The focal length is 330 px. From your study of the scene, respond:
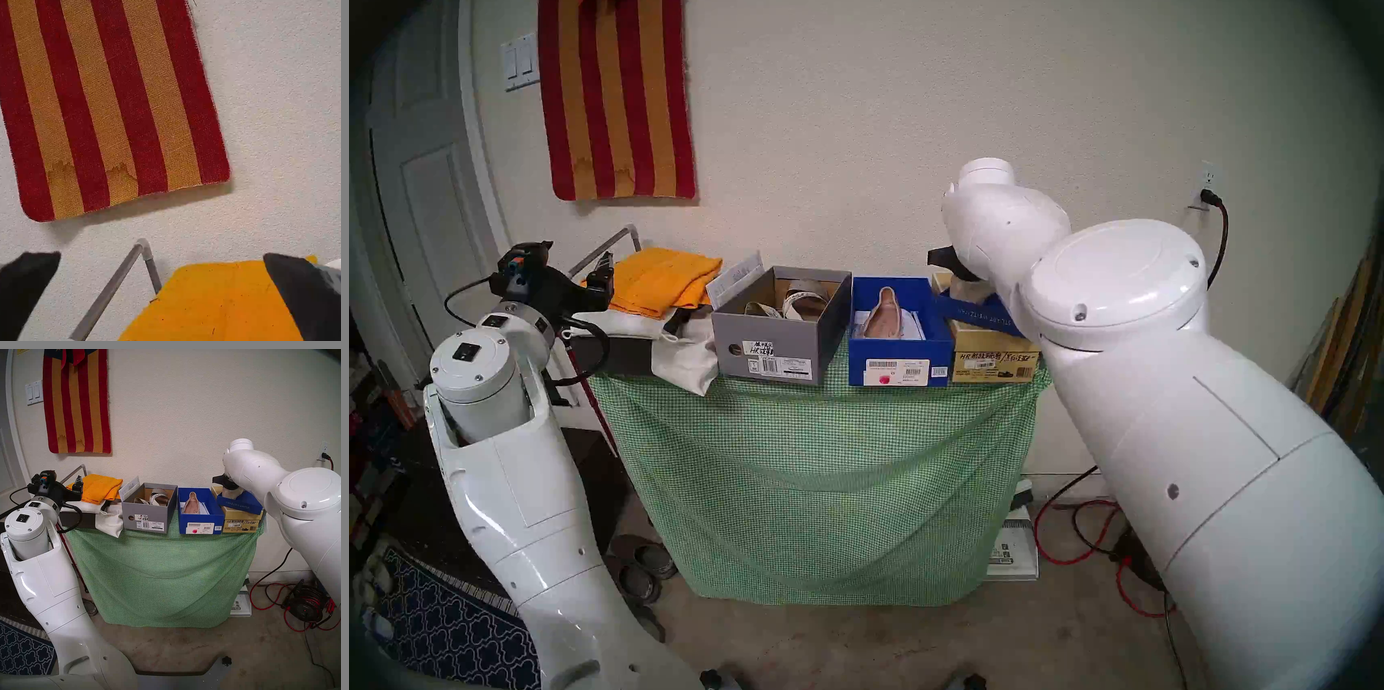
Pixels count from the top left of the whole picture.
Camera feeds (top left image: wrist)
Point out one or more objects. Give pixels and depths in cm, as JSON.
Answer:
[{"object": "orange towel", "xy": [214, 340], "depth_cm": 23.5}]

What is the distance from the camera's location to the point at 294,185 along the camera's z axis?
1.576 feet

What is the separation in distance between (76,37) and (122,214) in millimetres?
293

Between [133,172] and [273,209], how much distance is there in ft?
0.72

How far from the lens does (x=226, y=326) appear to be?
0.25 metres

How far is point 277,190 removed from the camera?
486 millimetres

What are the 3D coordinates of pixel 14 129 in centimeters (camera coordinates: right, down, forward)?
(-25.5, -6.7, 52.5)

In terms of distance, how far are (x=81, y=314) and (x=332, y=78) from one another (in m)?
0.55

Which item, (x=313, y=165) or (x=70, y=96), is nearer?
(x=313, y=165)

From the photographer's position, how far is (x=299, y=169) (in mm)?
478

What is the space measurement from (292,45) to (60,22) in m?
0.36

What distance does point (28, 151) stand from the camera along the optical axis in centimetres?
52.6

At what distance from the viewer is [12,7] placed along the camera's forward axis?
0.52 metres

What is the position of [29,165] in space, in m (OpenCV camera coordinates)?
(-0.229, -0.008, 0.525)

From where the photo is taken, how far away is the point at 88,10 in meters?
0.50

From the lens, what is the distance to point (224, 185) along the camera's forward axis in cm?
49.9
